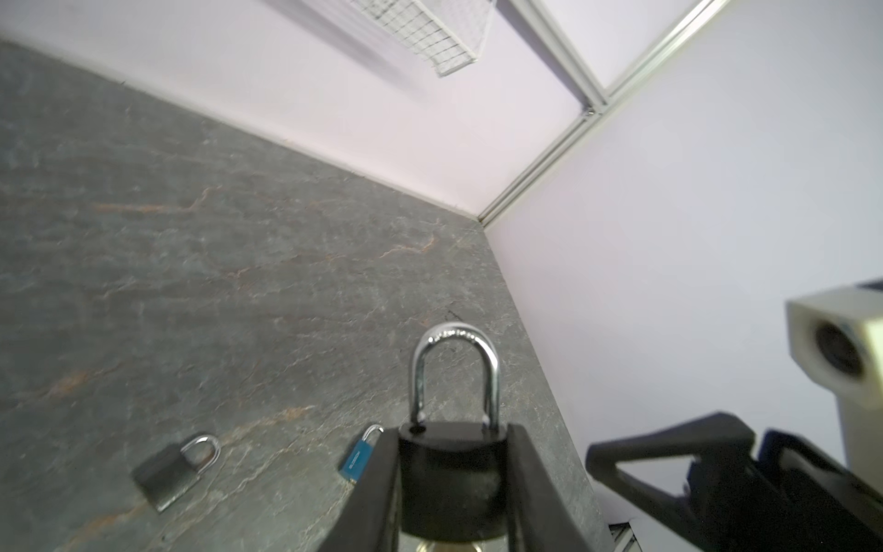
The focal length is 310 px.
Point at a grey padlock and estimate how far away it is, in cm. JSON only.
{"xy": [167, 476], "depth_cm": 23.8}
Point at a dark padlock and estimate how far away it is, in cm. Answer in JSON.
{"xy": [452, 455], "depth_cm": 8.0}
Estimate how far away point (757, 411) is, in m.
0.50
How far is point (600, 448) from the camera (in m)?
0.16
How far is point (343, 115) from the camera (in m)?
0.56
